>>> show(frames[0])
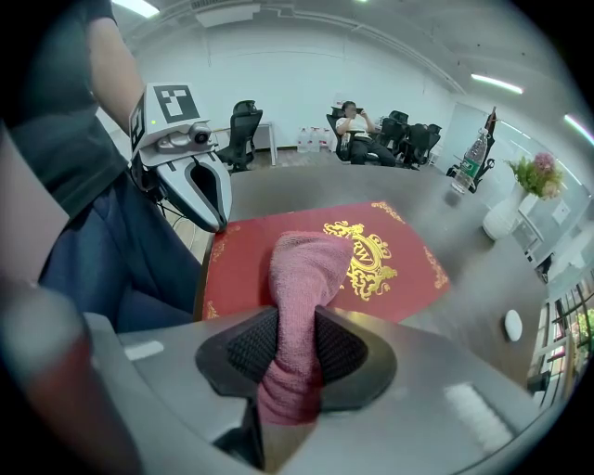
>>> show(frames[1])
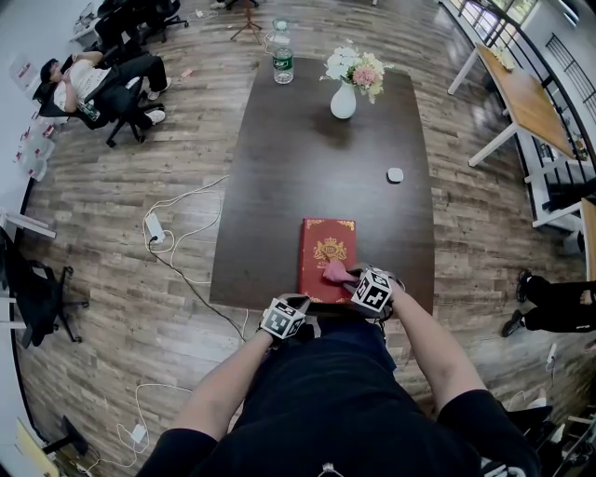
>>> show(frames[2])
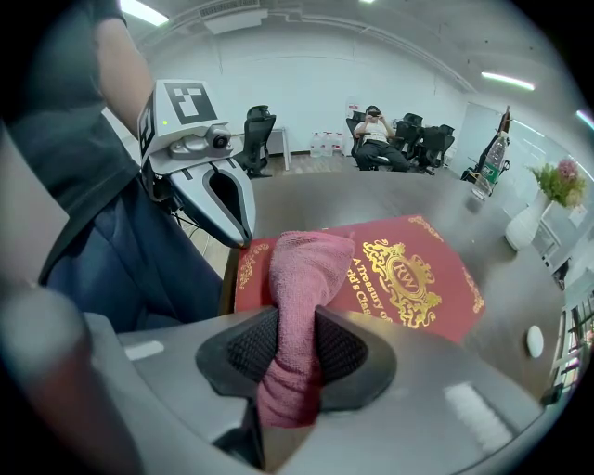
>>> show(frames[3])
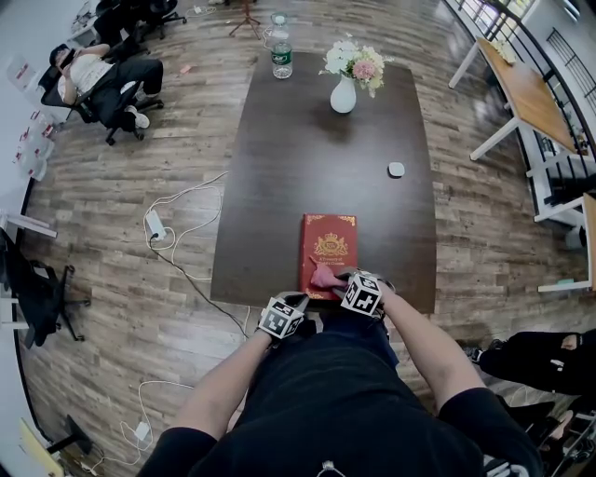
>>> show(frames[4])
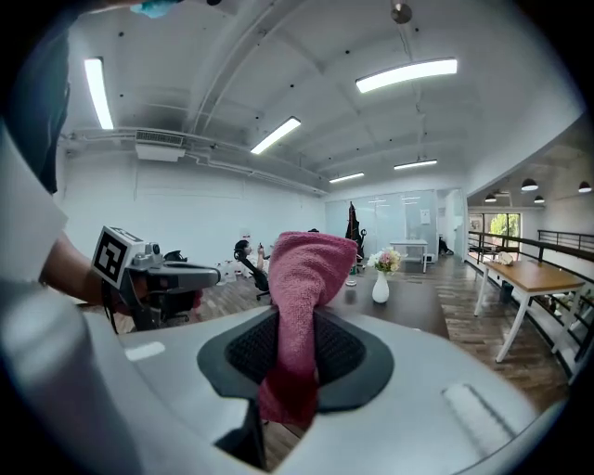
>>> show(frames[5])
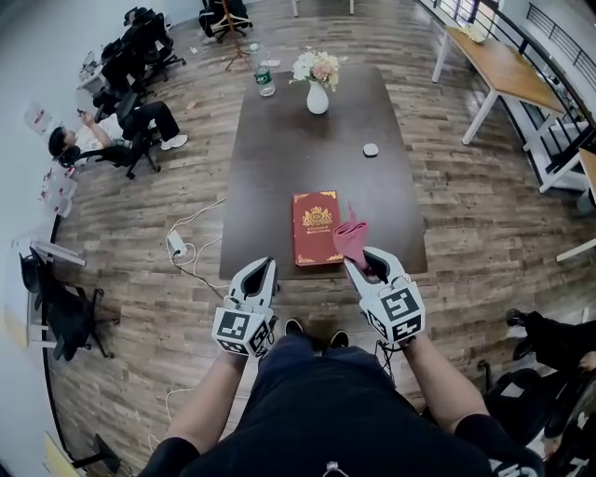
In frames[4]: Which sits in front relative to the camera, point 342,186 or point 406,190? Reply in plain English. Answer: Point 406,190 is nearer the lens.
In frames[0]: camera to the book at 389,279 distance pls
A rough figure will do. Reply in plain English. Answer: 5 inches or so.
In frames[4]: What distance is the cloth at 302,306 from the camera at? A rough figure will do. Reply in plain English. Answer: It's roughly 4 inches from the lens.
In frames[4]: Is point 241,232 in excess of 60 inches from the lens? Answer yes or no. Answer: Yes
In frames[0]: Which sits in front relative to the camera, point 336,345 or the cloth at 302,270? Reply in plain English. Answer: The nearer one is point 336,345.
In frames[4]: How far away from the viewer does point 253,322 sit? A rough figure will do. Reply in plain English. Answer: Roughly 3 inches from the viewpoint.
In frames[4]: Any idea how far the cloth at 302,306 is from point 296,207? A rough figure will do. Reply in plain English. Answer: Just about 195 inches.
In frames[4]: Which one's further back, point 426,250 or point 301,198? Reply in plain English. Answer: The farther one is point 301,198.
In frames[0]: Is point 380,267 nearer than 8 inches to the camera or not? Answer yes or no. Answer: Yes
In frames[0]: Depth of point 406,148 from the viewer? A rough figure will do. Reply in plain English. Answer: I'd estimate 83 inches.
